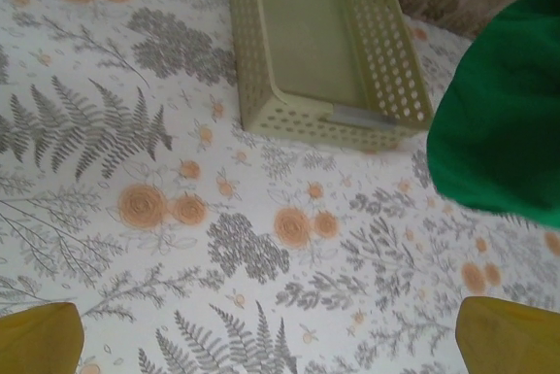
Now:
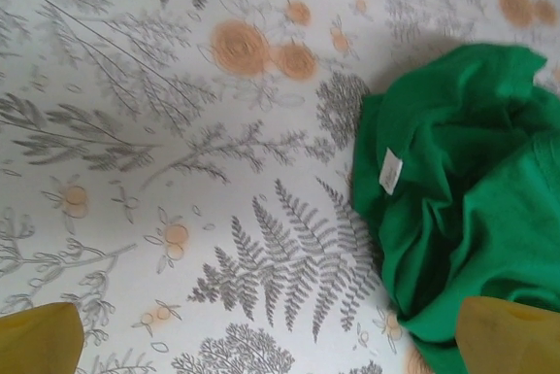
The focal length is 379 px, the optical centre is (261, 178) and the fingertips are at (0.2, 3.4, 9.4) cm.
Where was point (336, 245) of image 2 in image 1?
[229, 359]
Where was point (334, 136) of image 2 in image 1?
[223, 266]
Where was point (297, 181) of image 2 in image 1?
[193, 309]
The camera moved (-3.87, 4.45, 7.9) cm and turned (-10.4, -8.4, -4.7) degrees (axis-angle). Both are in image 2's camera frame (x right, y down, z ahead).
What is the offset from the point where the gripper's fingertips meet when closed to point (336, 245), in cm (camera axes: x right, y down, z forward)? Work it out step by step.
Same point in image 1: (229, 359)
Lens distortion: small
With the camera's turn undone = (229, 359) rotated by (10.4, 8.4, 4.7) degrees = (274, 279)
Disparity in x = 274 - 336 = -62 px
Pixels from centre = 274 - 261 = 13 px
Depth = (focal length · move right - pixels from centre · move ahead) / disparity = (379 · (-3.87) - 13 · 7.9) / (-62) = (-1466.73 - 102.7) / (-62) = -1569.43 / (-62) = 25.3 cm
Right of the camera = (x - centre x) · depth / focal length = (336 - 261) · 25.3 / 379 = 5.0 cm
Down from the camera = (y - centre y) · depth / focal length = (245 - 178) · 25.3 / 379 = 4.5 cm
Offset = (right, down, depth) - fingertips = (5.0, 4.5, 25.3) - (0.2, 3.4, 9.4) = (4.8, 1.1, 15.9) cm
Between the fingers? no
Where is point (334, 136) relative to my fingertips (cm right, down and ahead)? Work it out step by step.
Same point in image 1: (223, 266)
Lens distortion: small
With the camera's turn undone = (223, 266) rotated by (10.4, 8.4, 4.7) degrees = (275, 194)
Disparity in x = 275 - 334 = -59 px
Pixels from centre = 275 - 261 = 14 px
Depth = (focal length · move right - pixels from centre · move ahead) / disparity = (379 · (-3.87) - 14 · 7.9) / (-59) = (-1466.73 - 110.6) / (-59) = -1577.33 / (-59) = 26.7 cm
Right of the camera = (x - centre x) · depth / focal length = (334 - 261) · 26.7 / 379 = 5.1 cm
Down from the camera = (y - centre y) · depth / focal length = (136 - 178) · 26.7 / 379 = -3.0 cm
Offset = (right, down, depth) - fingertips = (5.1, -3.0, 26.7) - (0.2, 3.4, 9.4) = (4.9, -6.4, 17.3) cm
Between the fingers? no
